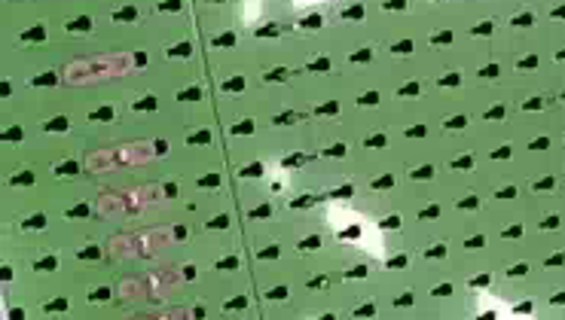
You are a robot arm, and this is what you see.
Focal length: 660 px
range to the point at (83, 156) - 70.2 centimetres
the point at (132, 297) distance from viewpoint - 73.7 centimetres
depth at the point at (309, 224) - 77.3 centimetres
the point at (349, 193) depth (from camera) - 78.4 centimetres
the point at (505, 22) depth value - 79.2 centimetres
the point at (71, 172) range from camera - 71.8 centimetres
